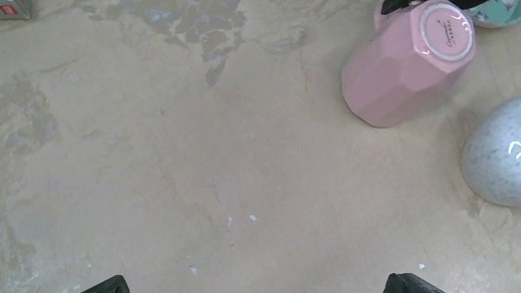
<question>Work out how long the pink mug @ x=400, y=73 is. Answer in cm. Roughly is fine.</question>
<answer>~12cm.</answer>
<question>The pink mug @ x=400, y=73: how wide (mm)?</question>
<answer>~73mm.</answer>
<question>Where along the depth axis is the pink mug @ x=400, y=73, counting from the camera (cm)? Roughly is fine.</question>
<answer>~35cm.</answer>
